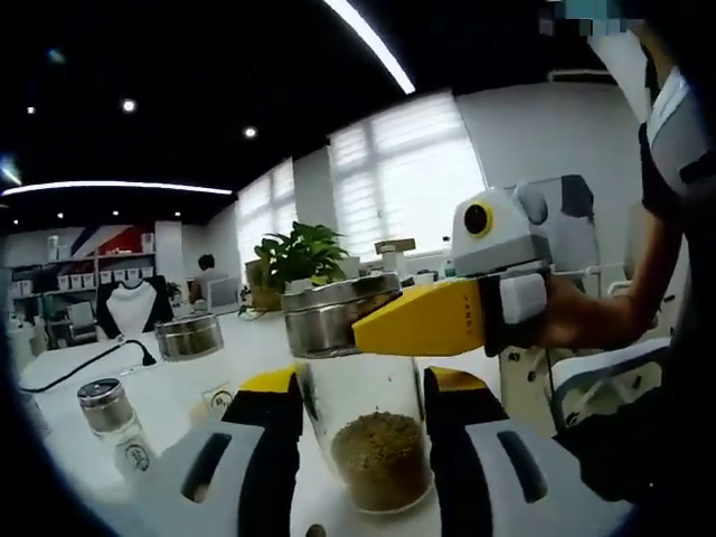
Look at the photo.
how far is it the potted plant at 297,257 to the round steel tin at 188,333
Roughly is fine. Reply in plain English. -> Roughly 76 cm.
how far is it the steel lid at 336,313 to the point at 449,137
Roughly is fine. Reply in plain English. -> Roughly 256 cm.
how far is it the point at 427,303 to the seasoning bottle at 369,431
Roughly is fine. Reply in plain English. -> Roughly 5 cm.
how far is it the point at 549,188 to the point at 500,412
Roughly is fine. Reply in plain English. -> Roughly 219 cm.
